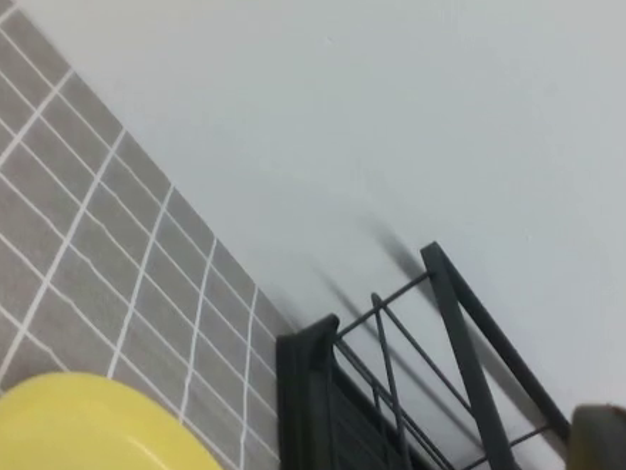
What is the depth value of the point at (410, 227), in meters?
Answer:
0.604
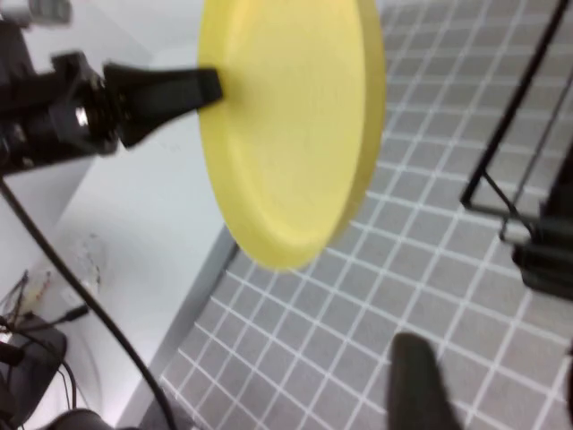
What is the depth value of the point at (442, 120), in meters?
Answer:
0.593
